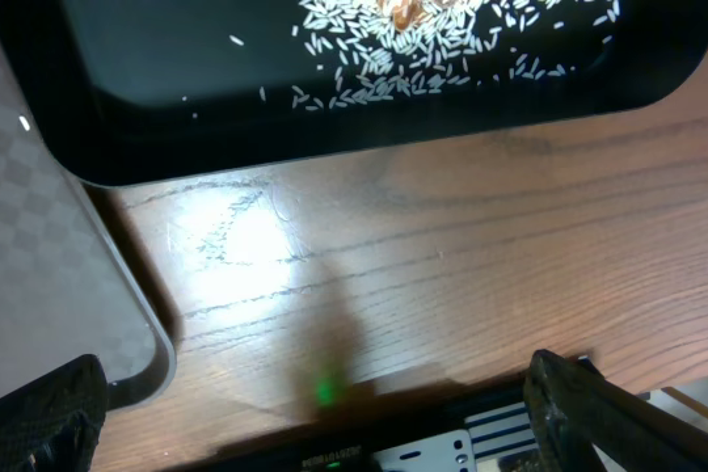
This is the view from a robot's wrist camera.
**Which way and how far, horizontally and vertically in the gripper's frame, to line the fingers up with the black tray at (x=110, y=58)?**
The in-plane displacement from the gripper axis to the black tray at (x=110, y=58) amounts to 8.9 cm to the left and 6.4 cm up.

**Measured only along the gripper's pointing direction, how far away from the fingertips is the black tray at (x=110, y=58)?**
The approach-axis offset between the TCP and the black tray at (x=110, y=58) is 13.3 cm.

